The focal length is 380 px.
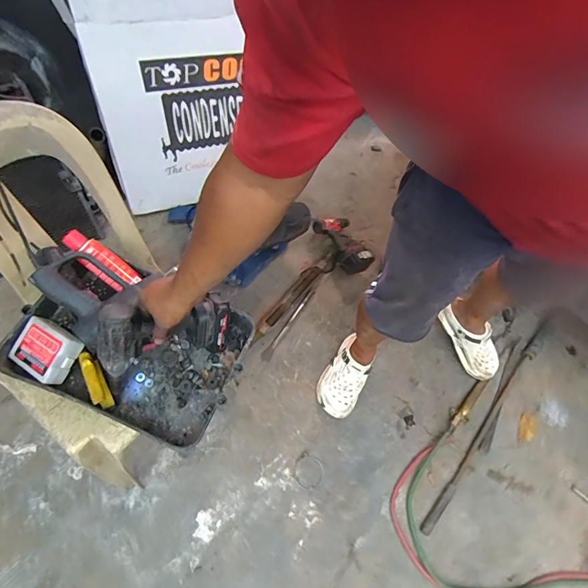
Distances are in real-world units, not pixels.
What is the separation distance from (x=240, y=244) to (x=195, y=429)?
0.412 meters

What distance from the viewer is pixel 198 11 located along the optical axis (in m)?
1.127

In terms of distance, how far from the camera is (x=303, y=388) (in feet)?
3.898

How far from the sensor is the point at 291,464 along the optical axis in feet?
3.572

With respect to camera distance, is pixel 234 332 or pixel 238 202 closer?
pixel 238 202

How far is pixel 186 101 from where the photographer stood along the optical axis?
1231mm

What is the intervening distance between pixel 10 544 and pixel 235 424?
0.581 metres

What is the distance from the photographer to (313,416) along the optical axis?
1158 millimetres

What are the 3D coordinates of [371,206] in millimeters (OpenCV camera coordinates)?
(326, -366, 1597)

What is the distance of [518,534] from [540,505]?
119 mm

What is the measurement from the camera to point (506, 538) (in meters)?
1.055

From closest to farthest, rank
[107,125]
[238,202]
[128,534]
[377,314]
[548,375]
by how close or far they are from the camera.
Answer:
[238,202], [377,314], [128,534], [107,125], [548,375]

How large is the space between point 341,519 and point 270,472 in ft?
0.748

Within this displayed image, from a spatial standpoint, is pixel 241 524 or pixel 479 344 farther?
pixel 479 344

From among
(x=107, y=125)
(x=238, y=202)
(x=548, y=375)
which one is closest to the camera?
(x=238, y=202)

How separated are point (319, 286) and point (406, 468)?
63.8 centimetres

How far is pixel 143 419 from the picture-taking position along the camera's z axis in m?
0.710

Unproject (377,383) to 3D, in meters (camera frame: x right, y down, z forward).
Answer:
(0.272, 0.290, 1.238)

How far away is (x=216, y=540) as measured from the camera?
971mm

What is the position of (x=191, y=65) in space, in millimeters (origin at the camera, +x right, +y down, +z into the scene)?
(-318, -709, 1183)

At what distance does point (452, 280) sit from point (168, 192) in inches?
41.07

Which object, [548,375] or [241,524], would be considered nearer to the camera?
[241,524]

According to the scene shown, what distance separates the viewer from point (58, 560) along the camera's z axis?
88.9cm
